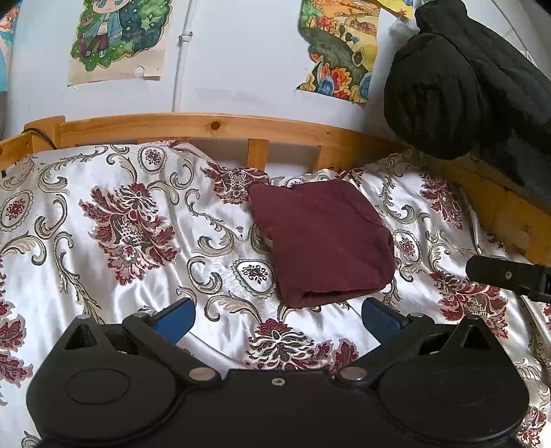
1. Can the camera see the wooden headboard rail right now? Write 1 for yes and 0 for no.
1
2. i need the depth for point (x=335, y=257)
I'd estimate 15.6 inches.
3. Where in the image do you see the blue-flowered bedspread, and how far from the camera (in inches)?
This photo doesn't show any blue-flowered bedspread.
